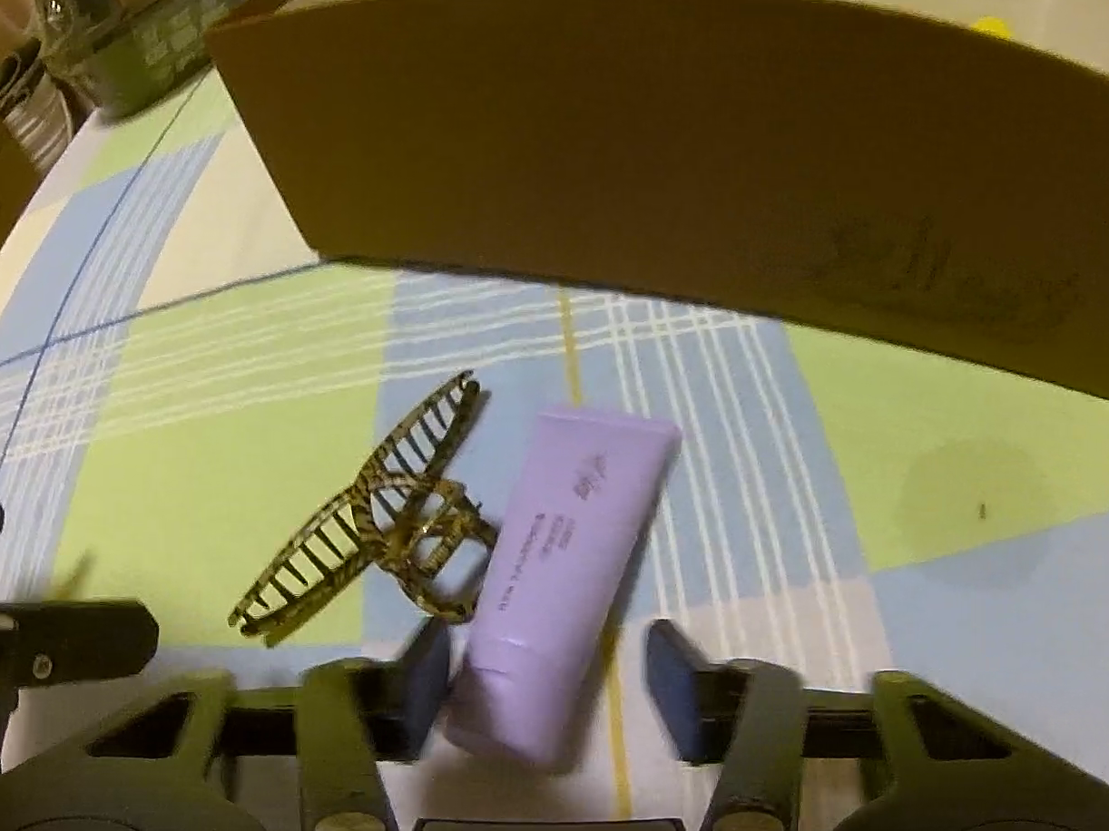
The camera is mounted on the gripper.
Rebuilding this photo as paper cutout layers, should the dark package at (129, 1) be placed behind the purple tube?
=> Yes.
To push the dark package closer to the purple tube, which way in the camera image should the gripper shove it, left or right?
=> Right.
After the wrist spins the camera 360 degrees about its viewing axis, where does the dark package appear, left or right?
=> Left.
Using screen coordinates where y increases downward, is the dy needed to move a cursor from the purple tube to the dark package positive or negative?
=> Negative.
